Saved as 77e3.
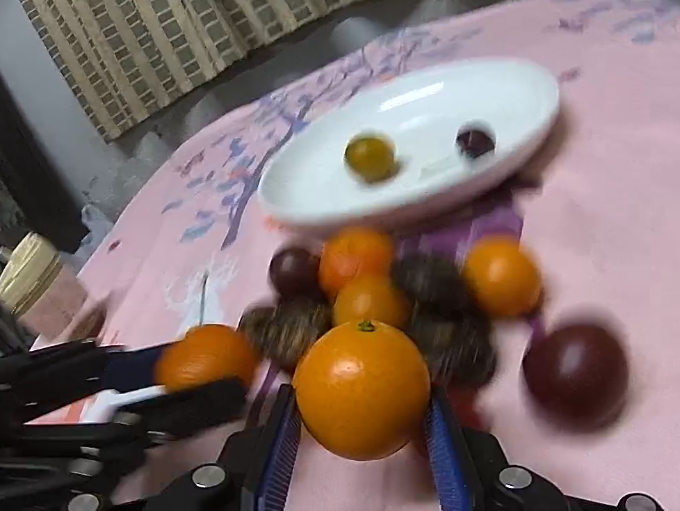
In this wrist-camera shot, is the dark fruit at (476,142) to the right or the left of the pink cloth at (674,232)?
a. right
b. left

b

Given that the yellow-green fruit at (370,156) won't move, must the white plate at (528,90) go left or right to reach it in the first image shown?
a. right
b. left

b

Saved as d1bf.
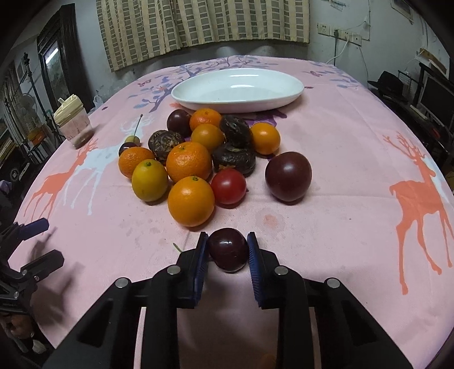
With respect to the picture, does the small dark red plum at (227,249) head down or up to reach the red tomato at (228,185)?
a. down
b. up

b

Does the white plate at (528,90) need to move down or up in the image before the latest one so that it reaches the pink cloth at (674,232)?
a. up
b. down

b

